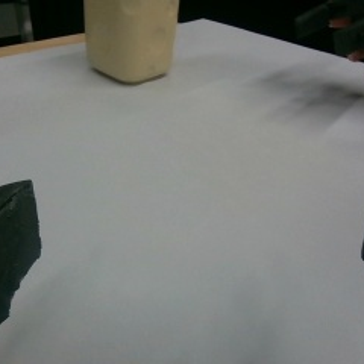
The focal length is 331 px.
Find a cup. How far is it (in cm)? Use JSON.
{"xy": [131, 38], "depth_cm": 33.8}
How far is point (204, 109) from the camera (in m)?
0.34
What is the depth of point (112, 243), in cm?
19.3
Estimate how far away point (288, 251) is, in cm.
20.1
